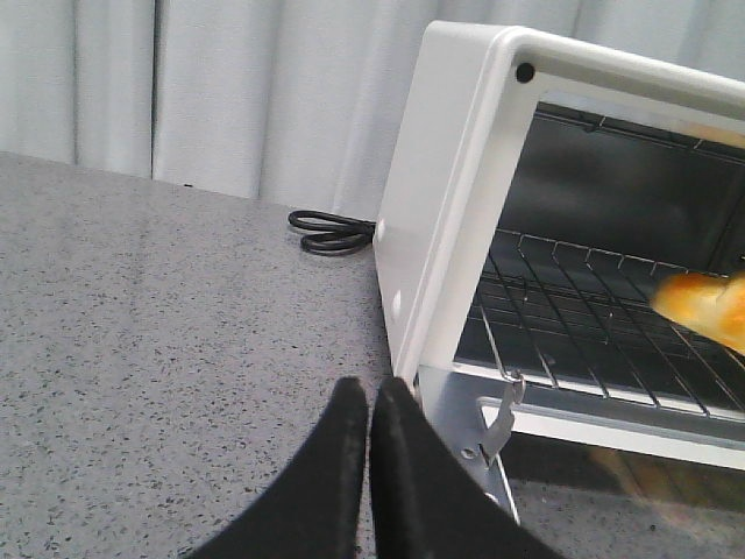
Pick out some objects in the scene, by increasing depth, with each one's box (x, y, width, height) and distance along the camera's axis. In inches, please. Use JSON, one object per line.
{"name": "bread", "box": [651, 273, 94, 82], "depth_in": 11.7}
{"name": "white toaster oven", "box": [374, 22, 371, 492], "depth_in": 18.9}
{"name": "black power cord", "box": [288, 210, 88, 45], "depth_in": 21.2}

